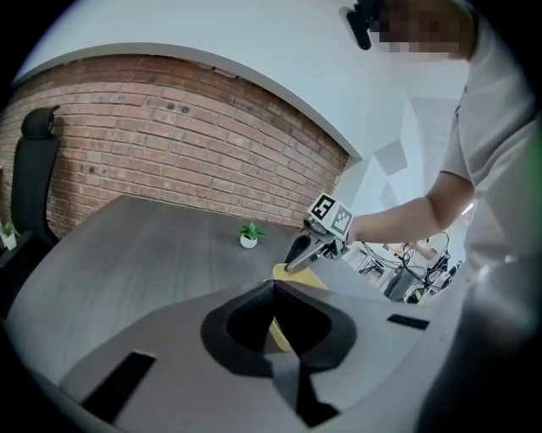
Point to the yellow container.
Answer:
[299, 274]

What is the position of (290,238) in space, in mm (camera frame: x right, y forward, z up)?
(114, 709, -121)

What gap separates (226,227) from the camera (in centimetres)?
55.6

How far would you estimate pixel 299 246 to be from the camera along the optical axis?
304mm

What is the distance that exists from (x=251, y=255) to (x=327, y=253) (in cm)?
26.0

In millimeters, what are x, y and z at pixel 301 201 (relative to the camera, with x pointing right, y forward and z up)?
(218, 868, 111)

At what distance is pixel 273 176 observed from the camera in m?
0.711

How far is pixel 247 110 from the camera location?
1.655ft

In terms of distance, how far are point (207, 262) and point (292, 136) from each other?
0.737 meters

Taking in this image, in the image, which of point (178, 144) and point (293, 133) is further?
point (293, 133)

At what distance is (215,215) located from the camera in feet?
2.057

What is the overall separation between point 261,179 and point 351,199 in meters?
0.646

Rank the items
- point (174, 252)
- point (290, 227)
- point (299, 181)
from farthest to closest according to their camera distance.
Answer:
point (290, 227), point (299, 181), point (174, 252)

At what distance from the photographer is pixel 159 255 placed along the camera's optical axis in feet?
0.883

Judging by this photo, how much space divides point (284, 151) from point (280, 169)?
0.103 meters

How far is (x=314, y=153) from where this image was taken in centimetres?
74.7

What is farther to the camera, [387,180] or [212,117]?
[387,180]

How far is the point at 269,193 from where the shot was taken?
74.6 cm
